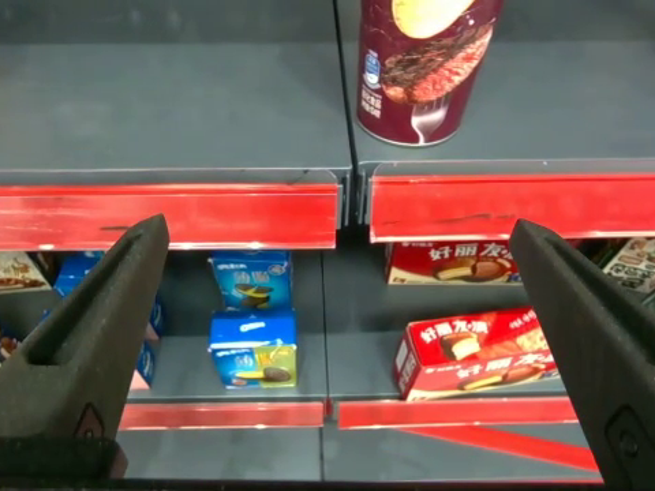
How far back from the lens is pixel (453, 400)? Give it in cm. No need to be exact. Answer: Around 57 centimetres.
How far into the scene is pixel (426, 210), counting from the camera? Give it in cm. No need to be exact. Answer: Looks like 27 centimetres.
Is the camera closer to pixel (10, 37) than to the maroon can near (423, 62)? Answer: No
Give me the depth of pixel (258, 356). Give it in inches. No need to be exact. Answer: 20 inches or so.
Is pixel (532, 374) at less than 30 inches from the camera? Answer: Yes
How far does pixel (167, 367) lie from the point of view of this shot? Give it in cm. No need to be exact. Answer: Roughly 58 centimetres.
